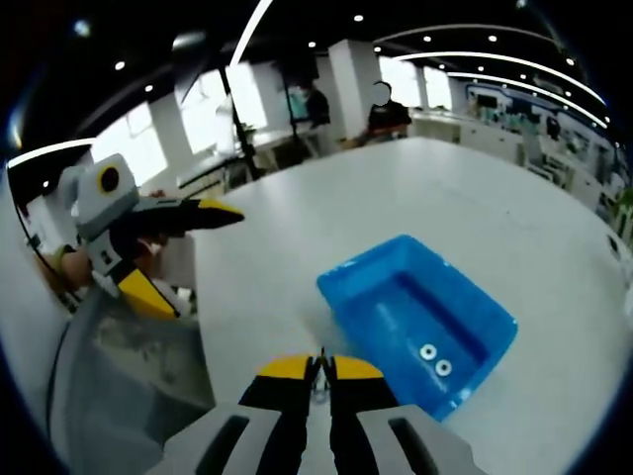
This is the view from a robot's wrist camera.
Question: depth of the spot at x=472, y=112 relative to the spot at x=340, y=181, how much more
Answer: 219.5 centimetres

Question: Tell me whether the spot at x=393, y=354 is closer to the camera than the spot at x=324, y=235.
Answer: yes

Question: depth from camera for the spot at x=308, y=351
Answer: 20.0 centimetres

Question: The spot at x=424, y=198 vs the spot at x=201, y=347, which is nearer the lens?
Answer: the spot at x=201, y=347

